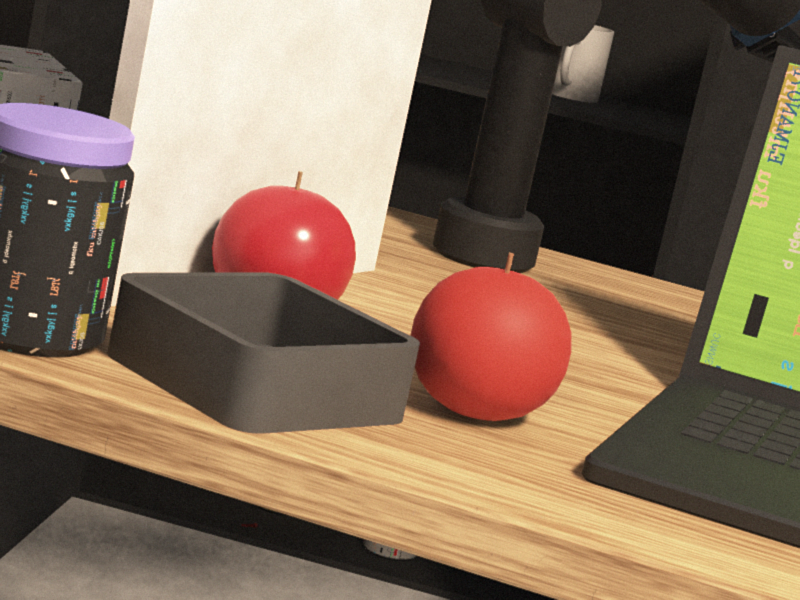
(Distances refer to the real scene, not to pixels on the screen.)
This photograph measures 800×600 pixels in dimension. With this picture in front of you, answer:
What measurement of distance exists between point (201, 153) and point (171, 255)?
2.30 inches

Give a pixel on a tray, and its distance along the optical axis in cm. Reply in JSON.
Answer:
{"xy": [253, 372], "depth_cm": 98.0}

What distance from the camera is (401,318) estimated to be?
1.25 meters

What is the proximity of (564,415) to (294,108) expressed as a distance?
249 millimetres

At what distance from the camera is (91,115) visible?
106.3cm

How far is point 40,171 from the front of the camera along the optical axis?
39.53 inches

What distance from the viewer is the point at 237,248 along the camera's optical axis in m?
1.16

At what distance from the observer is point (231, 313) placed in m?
1.11

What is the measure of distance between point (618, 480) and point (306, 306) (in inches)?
7.68

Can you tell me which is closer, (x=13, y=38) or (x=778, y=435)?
(x=778, y=435)

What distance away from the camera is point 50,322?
1.02 m

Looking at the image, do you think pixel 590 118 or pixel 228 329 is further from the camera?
pixel 590 118

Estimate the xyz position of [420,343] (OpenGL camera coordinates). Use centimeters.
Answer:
(1.0, -2.2, -106.6)

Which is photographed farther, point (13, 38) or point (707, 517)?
point (13, 38)

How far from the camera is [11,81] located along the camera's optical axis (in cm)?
131.8

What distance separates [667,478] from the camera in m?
1.01

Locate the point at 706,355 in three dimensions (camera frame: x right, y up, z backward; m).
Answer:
(0.173, -0.031, -1.211)

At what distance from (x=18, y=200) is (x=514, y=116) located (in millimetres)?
483
